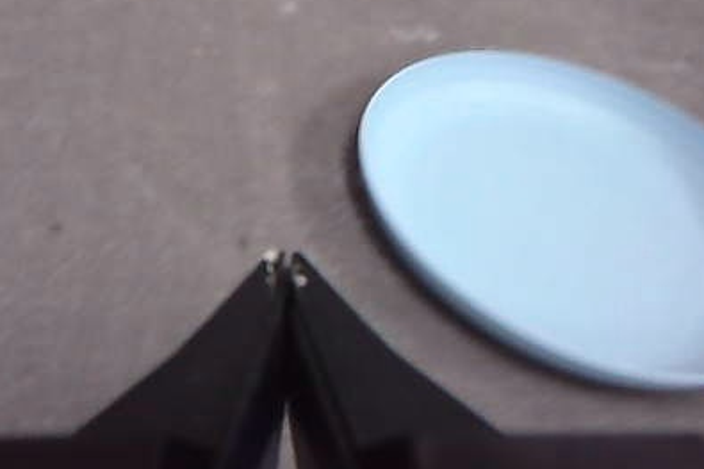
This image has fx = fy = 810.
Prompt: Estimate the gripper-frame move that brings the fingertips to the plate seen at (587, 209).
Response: Right 0.142 m / down 0.103 m / forward 0.228 m

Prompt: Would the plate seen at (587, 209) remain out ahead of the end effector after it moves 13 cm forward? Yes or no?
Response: Yes

